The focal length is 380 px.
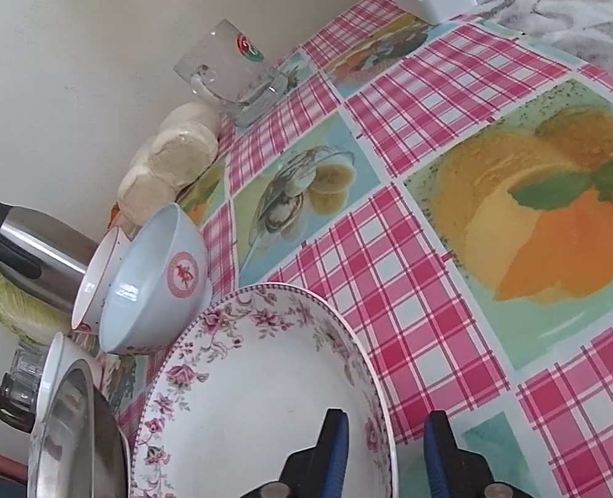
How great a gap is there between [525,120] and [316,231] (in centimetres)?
13.0

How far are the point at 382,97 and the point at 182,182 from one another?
10.84 inches

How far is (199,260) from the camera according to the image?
241mm

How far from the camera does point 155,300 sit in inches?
8.26

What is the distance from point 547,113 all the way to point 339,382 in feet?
0.53

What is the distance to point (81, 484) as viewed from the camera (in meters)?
0.25

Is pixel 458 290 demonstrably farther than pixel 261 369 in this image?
No

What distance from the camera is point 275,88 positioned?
411 millimetres

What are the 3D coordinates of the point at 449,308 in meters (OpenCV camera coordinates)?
(0.054, 0.022, 0.136)

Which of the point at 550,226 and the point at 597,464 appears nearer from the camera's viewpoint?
the point at 597,464

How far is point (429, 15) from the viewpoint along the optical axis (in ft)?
0.93

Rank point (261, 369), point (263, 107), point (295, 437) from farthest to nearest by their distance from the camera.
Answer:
point (263, 107)
point (261, 369)
point (295, 437)

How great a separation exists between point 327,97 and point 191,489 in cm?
30.7

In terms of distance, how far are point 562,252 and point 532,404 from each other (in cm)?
5.7

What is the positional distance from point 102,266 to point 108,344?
0.18m

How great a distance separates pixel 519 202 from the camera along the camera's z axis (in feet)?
0.46

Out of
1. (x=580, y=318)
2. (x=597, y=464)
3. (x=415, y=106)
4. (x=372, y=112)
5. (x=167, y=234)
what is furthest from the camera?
(x=167, y=234)

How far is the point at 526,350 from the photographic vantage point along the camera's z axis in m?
0.11

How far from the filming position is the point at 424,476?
0.352 feet

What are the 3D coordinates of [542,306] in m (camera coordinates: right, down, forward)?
(0.080, 0.017, 0.111)

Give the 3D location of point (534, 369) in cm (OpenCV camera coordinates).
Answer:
(7.3, 3.7, 10.2)

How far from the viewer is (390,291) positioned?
0.526 ft
